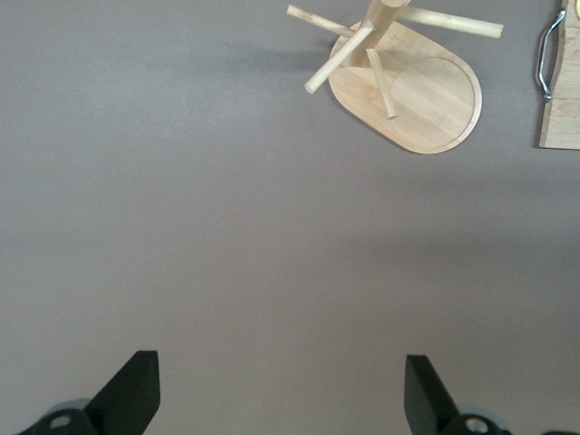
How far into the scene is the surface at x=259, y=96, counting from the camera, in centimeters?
It's about 57.7 cm away.
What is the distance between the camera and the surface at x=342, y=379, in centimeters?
Its depth is about 66.0 cm.
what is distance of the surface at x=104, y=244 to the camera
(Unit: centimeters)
I'd say 63.6 cm.
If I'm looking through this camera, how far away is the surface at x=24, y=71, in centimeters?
The depth is 58.9 cm.
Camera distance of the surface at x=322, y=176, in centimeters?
Maybe 59.5 cm.
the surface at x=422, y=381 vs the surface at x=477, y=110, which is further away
Farther: the surface at x=477, y=110
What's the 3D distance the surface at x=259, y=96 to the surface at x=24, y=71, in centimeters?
Approximately 32.6 cm.
